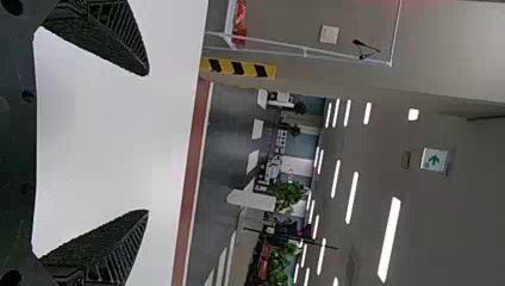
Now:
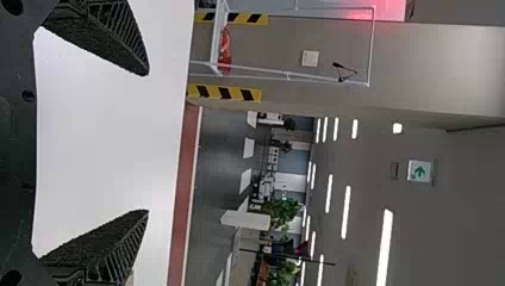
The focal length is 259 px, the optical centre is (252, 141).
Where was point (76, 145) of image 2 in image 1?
[75, 82]
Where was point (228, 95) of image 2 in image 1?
[241, 71]
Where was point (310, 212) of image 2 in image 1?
[315, 196]
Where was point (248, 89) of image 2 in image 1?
[262, 65]
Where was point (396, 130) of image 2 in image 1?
[411, 117]
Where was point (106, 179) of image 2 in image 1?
[111, 130]
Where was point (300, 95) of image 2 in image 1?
[316, 74]
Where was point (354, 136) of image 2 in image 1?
[366, 121]
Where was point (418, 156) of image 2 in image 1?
[434, 145]
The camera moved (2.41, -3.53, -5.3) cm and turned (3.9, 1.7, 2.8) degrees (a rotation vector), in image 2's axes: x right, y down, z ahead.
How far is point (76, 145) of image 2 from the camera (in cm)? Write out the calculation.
Same point in image 1: (75, 82)
Lens distortion: small
Without the rotation = (75, 82) rotated by (-3.9, -1.7, -2.8) degrees = (63, 108)
Shift in y = 108 - 145 = -37 px
Pixels from centre = 108 - 141 = -33 px
Depth = (focal length · move down - pixels from centre · move ahead) / shift = (259 · (-3.53) - (-33) · (-5.3)) / (-37) = (-914.27 - 174.9) / (-37) = -1089.17 / (-37) = 29.4 cm
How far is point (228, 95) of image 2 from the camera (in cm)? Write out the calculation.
Same point in image 1: (241, 71)
Lens distortion: small
Without the rotation = (241, 71) rotated by (-3.9, -1.7, -2.8) degrees = (231, 90)
Shift in y = 90 - 95 = -5 px, too small to triangulate
Depth by eye ≈ 214.2 cm
